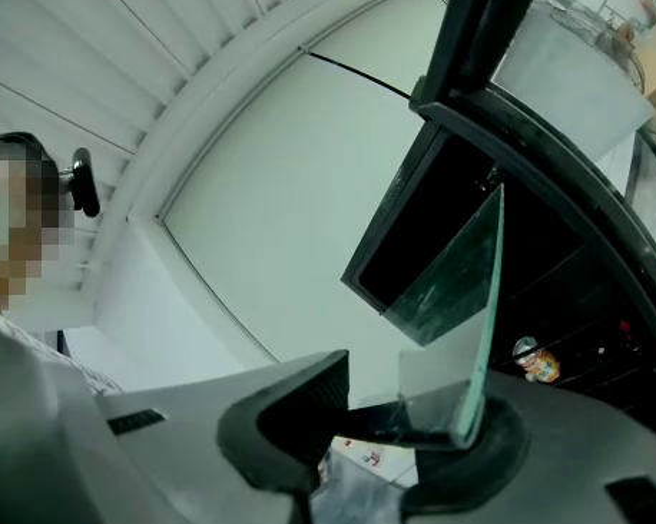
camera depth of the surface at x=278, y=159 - 1.26 metres
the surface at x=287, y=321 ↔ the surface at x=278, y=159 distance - 0.95 metres
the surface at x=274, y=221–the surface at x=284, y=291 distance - 0.40 metres
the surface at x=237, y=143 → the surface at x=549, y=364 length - 1.85 metres
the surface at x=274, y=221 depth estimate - 1.24 metres
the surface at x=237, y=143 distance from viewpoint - 1.37 metres
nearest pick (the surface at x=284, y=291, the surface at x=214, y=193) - The surface at x=284, y=291
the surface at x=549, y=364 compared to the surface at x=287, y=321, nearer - The surface at x=549, y=364
